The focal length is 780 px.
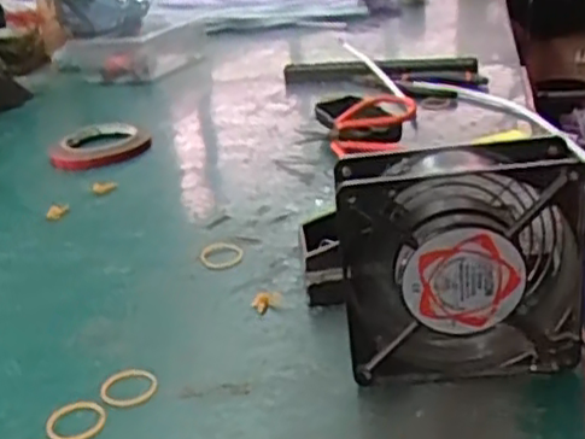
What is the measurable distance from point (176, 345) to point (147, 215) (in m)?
0.213

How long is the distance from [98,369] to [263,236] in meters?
0.182

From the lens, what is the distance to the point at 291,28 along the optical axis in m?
1.390

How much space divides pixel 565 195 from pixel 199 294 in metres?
0.266

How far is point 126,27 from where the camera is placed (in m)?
1.271

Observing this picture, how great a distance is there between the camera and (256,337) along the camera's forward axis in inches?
18.95

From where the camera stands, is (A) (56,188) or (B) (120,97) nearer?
(A) (56,188)

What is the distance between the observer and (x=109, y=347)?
0.485 meters

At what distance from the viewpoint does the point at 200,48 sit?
3.934ft

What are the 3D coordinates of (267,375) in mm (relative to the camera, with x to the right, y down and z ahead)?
(-14, 89, 442)

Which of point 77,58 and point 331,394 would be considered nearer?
point 331,394

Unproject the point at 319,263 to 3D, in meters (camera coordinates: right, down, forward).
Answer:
(0.017, 0.029, 0.504)

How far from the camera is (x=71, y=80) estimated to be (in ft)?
3.975

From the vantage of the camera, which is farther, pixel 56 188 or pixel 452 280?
pixel 56 188

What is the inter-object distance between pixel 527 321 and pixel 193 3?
1.398 metres

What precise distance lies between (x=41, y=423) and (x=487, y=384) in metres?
0.243

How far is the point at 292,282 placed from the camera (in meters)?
0.529

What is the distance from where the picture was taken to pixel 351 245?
40.7 centimetres

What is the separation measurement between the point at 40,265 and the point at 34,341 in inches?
4.70

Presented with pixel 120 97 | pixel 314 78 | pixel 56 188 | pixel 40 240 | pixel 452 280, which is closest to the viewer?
pixel 452 280

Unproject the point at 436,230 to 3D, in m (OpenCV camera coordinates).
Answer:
(0.071, 0.006, 0.384)

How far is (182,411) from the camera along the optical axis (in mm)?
420

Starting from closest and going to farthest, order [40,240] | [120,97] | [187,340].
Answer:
[187,340], [40,240], [120,97]
